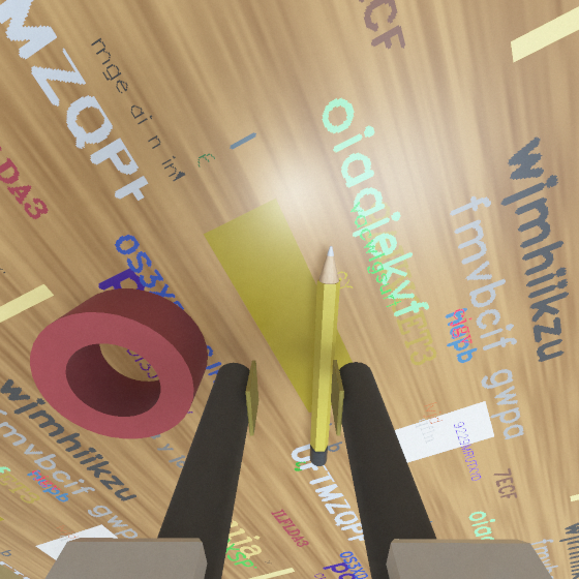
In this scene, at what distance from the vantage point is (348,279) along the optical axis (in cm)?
10.5

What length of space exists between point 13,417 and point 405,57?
20.7 centimetres

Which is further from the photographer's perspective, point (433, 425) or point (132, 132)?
point (433, 425)

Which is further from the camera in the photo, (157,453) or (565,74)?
(157,453)

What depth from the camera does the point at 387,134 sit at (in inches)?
3.40

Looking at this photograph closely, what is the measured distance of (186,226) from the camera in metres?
0.10

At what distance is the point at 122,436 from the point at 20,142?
0.10 meters

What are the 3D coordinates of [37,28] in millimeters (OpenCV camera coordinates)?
(-67, -70, 76)

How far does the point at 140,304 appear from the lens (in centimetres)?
9.8

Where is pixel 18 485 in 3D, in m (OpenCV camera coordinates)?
(-0.142, 0.103, 0.150)

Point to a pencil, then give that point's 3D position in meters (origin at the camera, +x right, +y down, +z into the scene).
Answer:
(324, 358), at (0.013, 0.026, 0.109)

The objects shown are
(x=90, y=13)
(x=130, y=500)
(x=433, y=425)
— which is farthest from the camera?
(x=130, y=500)

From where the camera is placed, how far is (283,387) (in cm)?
12.4

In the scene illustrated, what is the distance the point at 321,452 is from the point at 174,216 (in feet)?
0.38

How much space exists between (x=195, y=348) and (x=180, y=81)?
8.5 centimetres

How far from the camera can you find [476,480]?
14.9 centimetres

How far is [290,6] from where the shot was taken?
75 mm

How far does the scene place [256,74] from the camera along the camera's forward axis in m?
0.08
